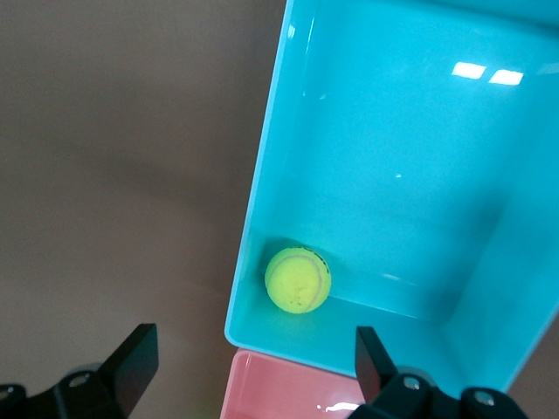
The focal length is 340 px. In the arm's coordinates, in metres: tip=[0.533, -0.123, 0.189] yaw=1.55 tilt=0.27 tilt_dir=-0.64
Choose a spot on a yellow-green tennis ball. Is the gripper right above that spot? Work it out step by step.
Yellow-green tennis ball: at (298, 278)
Where the gripper would land: (298, 207)
Gap right in the picture ≈ 0.005 m
Gap up in the picture ≈ -0.051 m
Picture right, in the arm's axes = (cos(yaw), sin(yaw)) = (cos(1.55), sin(1.55)) = (0.021, 1.000)
Picture up, in the arm's axes = (-sin(yaw), cos(yaw)) = (-1.000, 0.021)
Move = gap right × picture right + gap up × picture up = 0.005 × (0.021, 1.000) + (-0.051) × (-1.000, 0.021) = (0.051, 0.004) m
Target = tip + move = (0.533, -0.123) + (0.051, 0.004) = (0.584, -0.119) m
Length of the move = √(0.051² + 0.004²) = 0.051 m
Lined up (within 0.02 m)? 0.051 ≥ 0.02, so no
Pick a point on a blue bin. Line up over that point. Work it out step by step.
Blue bin: at (408, 163)
Where the gripper would land: (298, 207)
Gap right in the picture ≈ 0.101 m
Gap up in the picture ≈ 0.046 m
Picture right, in the arm's axes = (cos(yaw), sin(yaw)) = (cos(1.55), sin(1.55)) = (0.021, 1.000)
Picture up, in the arm's axes = (-sin(yaw), cos(yaw)) = (-1.000, 0.021)
Move = gap right × picture right + gap up × picture up = 0.101 × (0.021, 1.000) + 0.046 × (-1.000, 0.021) = (-0.044, 0.102) m
Target = tip + move = (0.533, -0.123) + (-0.044, 0.102) = (0.489, -0.021) m
Length of the move = √((-0.044)² + 0.102²) = 0.111 m
Lined up to begin with (within 0.02 m)? 0.111 ≥ 0.02, so no
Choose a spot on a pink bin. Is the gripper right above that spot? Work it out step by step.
Pink bin: at (268, 388)
Where the gripper would land: (298, 207)
Gap right in the picture ≈ -0.039 m
Gap up in the picture ≈ -0.250 m
Picture right, in the arm's axes = (cos(yaw), sin(yaw)) = (cos(1.55), sin(1.55)) = (0.021, 1.000)
Picture up, in the arm's axes = (-sin(yaw), cos(yaw)) = (-1.000, 0.021)
Move = gap right × picture right + gap up × picture up = -0.039 × (0.021, 1.000) + (-0.250) × (-1.000, 0.021) = (0.249, -0.044) m
Target = tip + move = (0.533, -0.123) + (0.249, -0.044) = (0.782, -0.167) m
Length of the move = √(0.249² + (-0.044)²) = 0.253 m
Lined up (within 0.02 m)? 0.253 ≥ 0.02, so no
